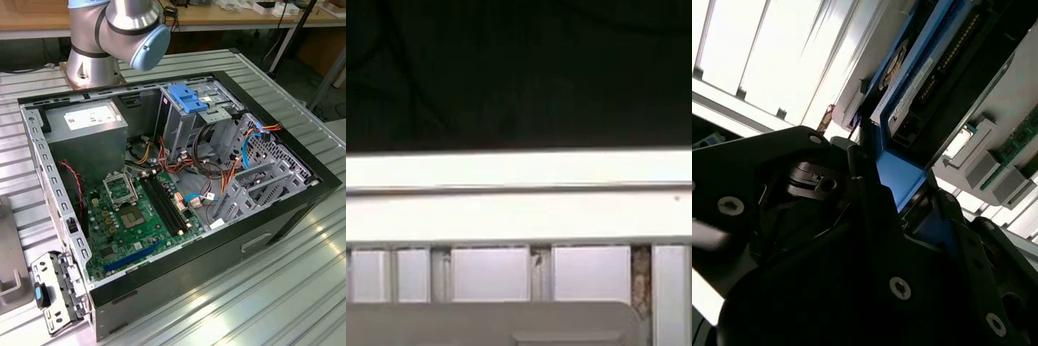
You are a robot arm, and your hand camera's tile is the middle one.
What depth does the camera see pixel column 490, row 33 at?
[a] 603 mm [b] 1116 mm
b
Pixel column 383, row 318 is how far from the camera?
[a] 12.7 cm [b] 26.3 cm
b
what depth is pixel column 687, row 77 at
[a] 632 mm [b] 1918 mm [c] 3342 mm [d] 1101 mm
d
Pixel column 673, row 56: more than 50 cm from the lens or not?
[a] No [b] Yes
b
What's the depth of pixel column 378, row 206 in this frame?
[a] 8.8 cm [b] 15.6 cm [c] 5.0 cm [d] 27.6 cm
d
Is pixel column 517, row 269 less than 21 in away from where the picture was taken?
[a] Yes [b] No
a
